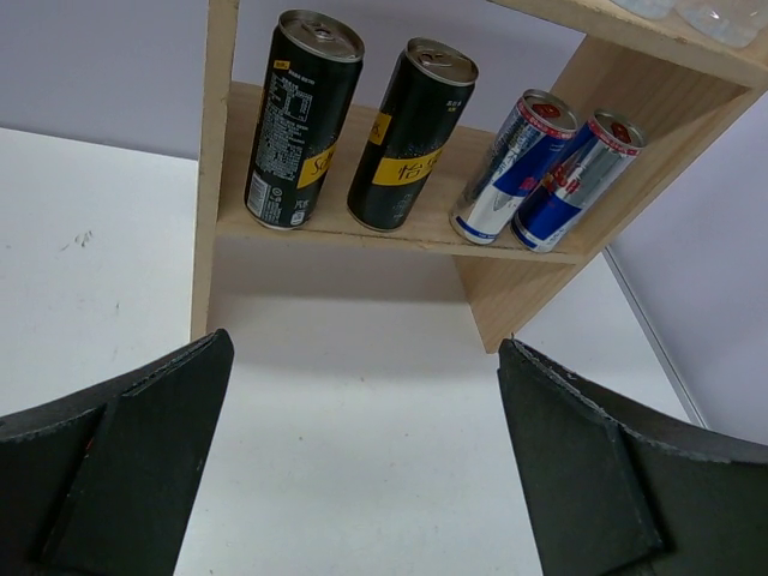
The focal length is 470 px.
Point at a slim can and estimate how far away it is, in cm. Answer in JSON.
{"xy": [540, 125], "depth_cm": 35.0}
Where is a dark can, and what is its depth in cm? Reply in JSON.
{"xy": [316, 53], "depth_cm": 26.7}
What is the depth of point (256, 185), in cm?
34.4
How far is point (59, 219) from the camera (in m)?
0.549
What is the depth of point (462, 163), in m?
0.521
